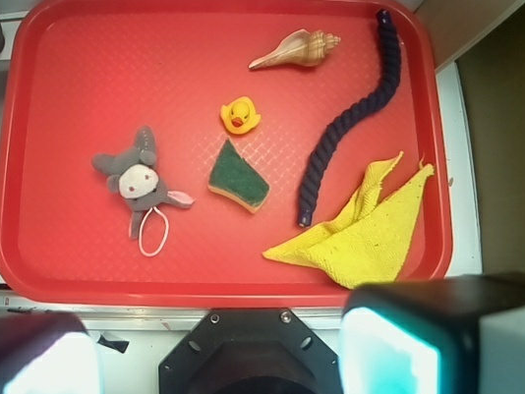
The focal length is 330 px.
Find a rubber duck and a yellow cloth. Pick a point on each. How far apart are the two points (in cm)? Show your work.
Rubber duck: at (239, 115), depth ≈ 29.4 cm
Yellow cloth: at (362, 232), depth ≈ 26.9 cm
Difference in the image plane ≈ 14.5 cm
Depth difference = 29.4 - 26.9 = 2.5 cm
Total distance = √(difference in the image plane² + depth difference²) = √(14.5² + 2.5²) = 14.7 cm
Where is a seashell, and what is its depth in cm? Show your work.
Location: (298, 51)
Edge pixels: (293, 33), (295, 64)
Size in the image = √((295 - 293)² + (64 - 33)²) = 31 px
True size ≈ 3.0 cm
Distance = focal length × true size / size in the image = 330 × 3.0 / 31 = 31.9 cm
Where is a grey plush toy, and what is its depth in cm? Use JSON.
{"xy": [136, 181], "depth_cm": 25.8}
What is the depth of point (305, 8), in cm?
32.2
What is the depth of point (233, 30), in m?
0.321
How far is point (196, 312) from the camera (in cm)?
28.7
